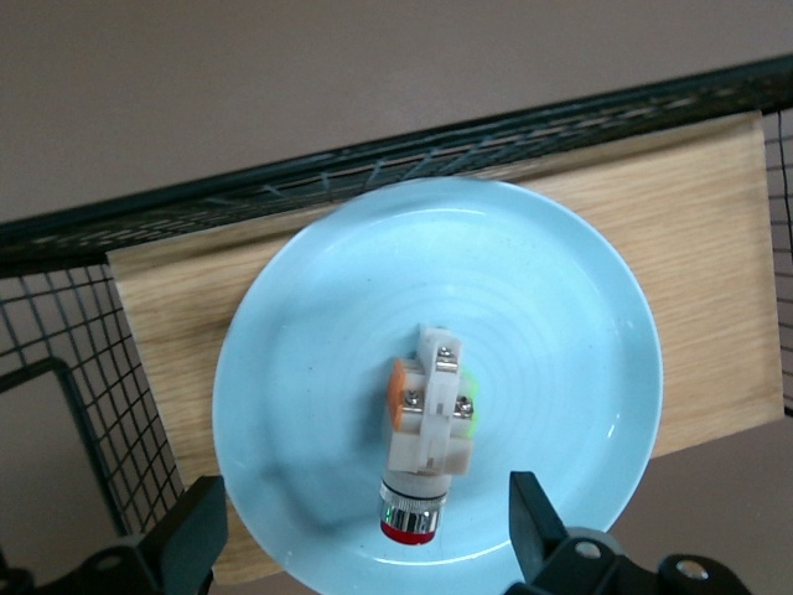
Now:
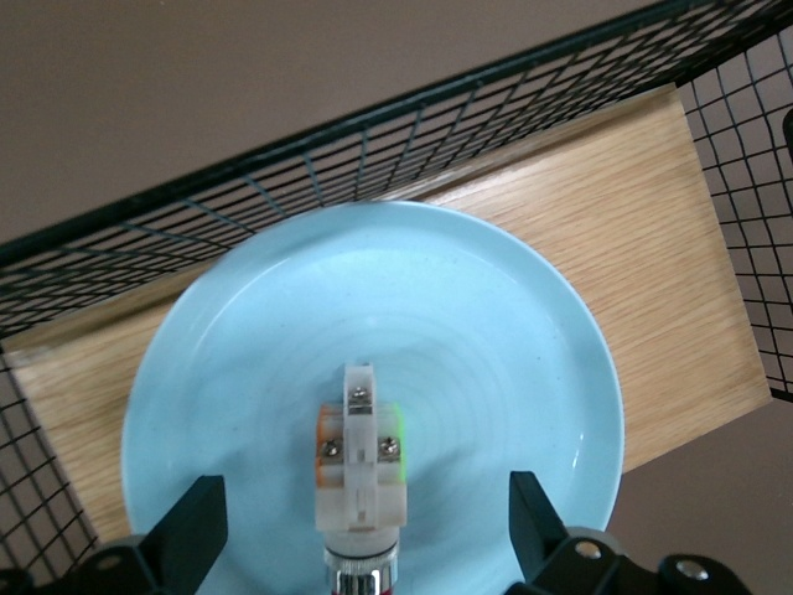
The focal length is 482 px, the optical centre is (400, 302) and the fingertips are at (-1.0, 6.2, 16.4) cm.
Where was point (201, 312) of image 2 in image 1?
[302, 257]
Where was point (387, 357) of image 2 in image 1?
[457, 324]
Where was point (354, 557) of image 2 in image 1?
[412, 496]
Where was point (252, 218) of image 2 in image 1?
[366, 182]
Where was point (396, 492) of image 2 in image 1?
[463, 446]
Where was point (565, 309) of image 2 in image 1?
[626, 307]
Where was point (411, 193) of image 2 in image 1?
[501, 177]
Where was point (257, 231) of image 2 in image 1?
[368, 189]
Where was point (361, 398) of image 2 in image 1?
[447, 358]
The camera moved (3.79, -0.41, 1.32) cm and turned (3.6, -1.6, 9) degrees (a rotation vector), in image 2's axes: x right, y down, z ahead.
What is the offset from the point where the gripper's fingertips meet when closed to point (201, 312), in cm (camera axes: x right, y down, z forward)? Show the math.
Same point in image 1: (302, 257)
Lens distortion: small
Without the rotation = (302, 257) rotated by (-3.6, 1.6, -9) degrees = (313, 302)
Parallax in x = 313 - 201 = 112 px
Pixels from centre = 313 - 400 = -87 px
Depth = (focal length * move right - pixels from centre * move ahead) / parallax = (482 * 3.79 - (-87) * 1.32) / 112 = (1826.78 - (-114.84)) / 112 = 1941.62 / 112 = 17.3 cm
Right of the camera = (x - centre x) * depth / focal length = (201 - 400) * 17.3 / 482 = -7.1 cm
Down from the camera = (y - centre y) * depth / focal length = (312 - 302) * 17.3 / 482 = 0.4 cm
Offset = (right, down, depth) - fingertips = (-7.1, 0.4, 17.3) - (-1.0, 6.2, 16.4) = (-6.1, -5.8, 0.9) cm
Would closing now pinch that exact spot? no
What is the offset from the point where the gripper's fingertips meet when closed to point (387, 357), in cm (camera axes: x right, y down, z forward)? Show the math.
Same point in image 1: (457, 324)
Lens distortion: small
Without the rotation = (457, 324) rotated by (-3.6, 1.6, -9) degrees = (476, 344)
Parallax in x = 476 - 387 = 89 px
Pixels from centre = 476 - 400 = 76 px
Depth = (focal length * move right - pixels from centre * move ahead) / parallax = (482 * 3.79 - 76 * 1.32) / 89 = (1826.78 - 100.32) / 89 = 1726.46 / 89 = 19.4 cm
Right of the camera = (x - centre x) * depth / focal length = (387 - 400) * 19.4 / 482 = -0.5 cm
Down from the camera = (y - centre y) * depth / focal length = (357 - 302) * 19.4 / 482 = 2.2 cm
Offset = (right, down, depth) - fingertips = (-0.5, 2.2, 19.4) - (-1.0, 6.2, 16.4) = (0.5, -4.0, 3.0) cm
Would closing now pinch that exact spot? no
